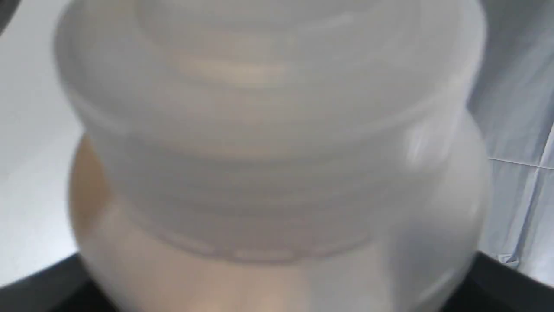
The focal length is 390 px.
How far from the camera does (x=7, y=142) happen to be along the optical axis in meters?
0.221

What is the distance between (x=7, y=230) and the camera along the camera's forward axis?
9.16 inches

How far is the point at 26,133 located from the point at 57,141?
0.071 ft

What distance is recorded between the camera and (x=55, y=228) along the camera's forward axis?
263mm

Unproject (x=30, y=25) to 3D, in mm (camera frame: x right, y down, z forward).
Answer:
(-138, -68, 217)

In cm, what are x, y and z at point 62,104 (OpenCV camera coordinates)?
(-13.6, -2.7, 24.7)

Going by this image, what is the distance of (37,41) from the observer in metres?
0.223

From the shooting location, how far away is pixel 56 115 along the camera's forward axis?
0.804 feet

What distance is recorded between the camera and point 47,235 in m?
0.259

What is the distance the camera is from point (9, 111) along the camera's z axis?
21.8 centimetres

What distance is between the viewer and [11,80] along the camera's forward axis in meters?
0.215

